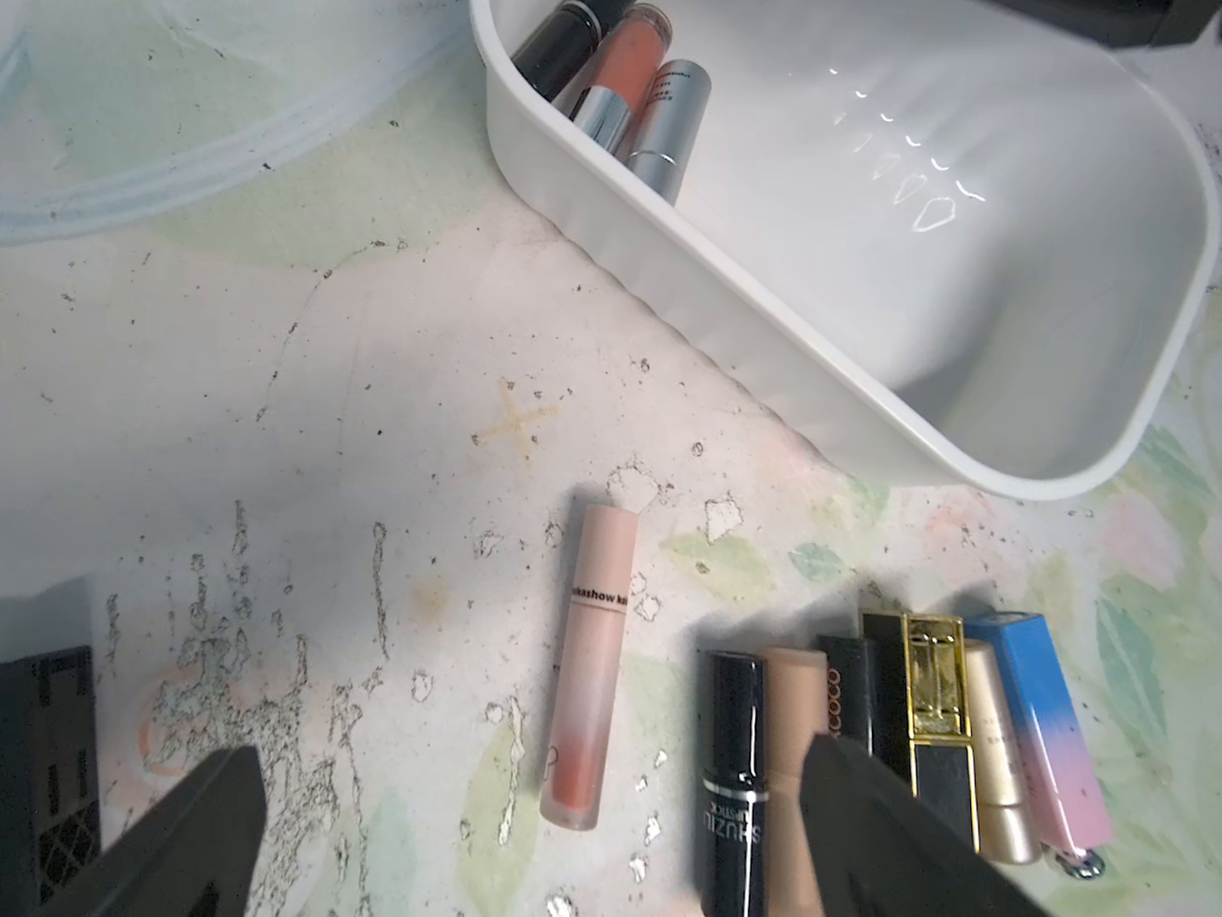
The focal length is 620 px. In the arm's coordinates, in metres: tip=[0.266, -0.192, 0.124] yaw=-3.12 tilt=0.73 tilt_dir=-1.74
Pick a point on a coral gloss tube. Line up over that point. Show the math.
Coral gloss tube: at (629, 67)
Where the gripper would land: (469, 651)
Gap right in the image ≈ 0.053 m
Gap up in the image ≈ 0.196 m
Image right, in the arm's axes = (cos(yaw), sin(yaw)) = (cos(-3.12), sin(-3.12)) = (-1.000, -0.022)
Image up, in the arm's axes = (-sin(yaw), cos(yaw)) = (0.022, -1.000)
Move = gap right · image right + gap up · image up = 0.053 · (-1.000, -0.022) + 0.196 · (0.022, -1.000) = (-0.049, -0.197) m
New position = tip + move = (0.266, -0.192) + (-0.049, -0.197) = (0.217, -0.389) m
Distance to move = √((-0.049)² + (-0.197)²) = 0.203 m
Lined up already (within 0.02 m)? 0.203 ≥ 0.02, so no
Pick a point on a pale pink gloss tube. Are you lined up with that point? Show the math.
Pale pink gloss tube: at (588, 672)
Where the gripper would land: (469, 651)
Gap right in the image ≈ 0.038 m
Gap up in the image ≈ -0.005 m
Image right, in the arm's axes = (cos(yaw), sin(yaw)) = (cos(-3.12), sin(-3.12)) = (-1.000, -0.022)
Image up, in the arm's axes = (-sin(yaw), cos(yaw)) = (0.022, -1.000)
Move = gap right · image right + gap up · image up = 0.038 · (-1.000, -0.022) + (-0.005) · (0.022, -1.000) = (-0.038, 0.004) m
New position = tip + move = (0.266, -0.192) + (-0.038, 0.004) = (0.228, -0.188) m
Distance to move = √((-0.038)² + 0.004²) = 0.038 m
Lined up (within 0.02 m)? 0.038 ≥ 0.02, so no
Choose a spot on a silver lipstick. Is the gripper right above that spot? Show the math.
Silver lipstick: at (669, 116)
Where the gripper would land: (469, 651)
Gap right in the image ≈ 0.069 m
Gap up in the image ≈ 0.180 m
Image right, in the arm's axes = (cos(yaw), sin(yaw)) = (cos(-3.12), sin(-3.12)) = (-1.000, -0.022)
Image up, in the arm's axes = (-sin(yaw), cos(yaw)) = (0.022, -1.000)
Move = gap right · image right + gap up · image up = 0.069 · (-1.000, -0.022) + 0.180 · (0.022, -1.000) = (-0.065, -0.182) m
New position = tip + move = (0.266, -0.192) + (-0.065, -0.182) = (0.201, -0.374) m
Distance to move = √((-0.065)² + (-0.182)²) = 0.193 m
Lined up (within 0.02 m)? 0.193 ≥ 0.02, so no
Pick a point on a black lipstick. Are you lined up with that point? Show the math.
Black lipstick: at (579, 22)
Where the gripper would land: (469, 651)
Gap right in the image ≈ 0.035 m
Gap up in the image ≈ 0.213 m
Image right, in the arm's axes = (cos(yaw), sin(yaw)) = (cos(-3.12), sin(-3.12)) = (-1.000, -0.022)
Image up, in the arm's axes = (-sin(yaw), cos(yaw)) = (0.022, -1.000)
Move = gap right · image right + gap up · image up = 0.035 · (-1.000, -0.022) + 0.213 · (0.022, -1.000) = (-0.030, -0.214) m
New position = tip + move = (0.266, -0.192) + (-0.030, -0.214) = (0.236, -0.406) m
Distance to move = √((-0.030)² + (-0.214)²) = 0.216 m
Lined up (within 0.02 m)? 0.216 ≥ 0.02, so no
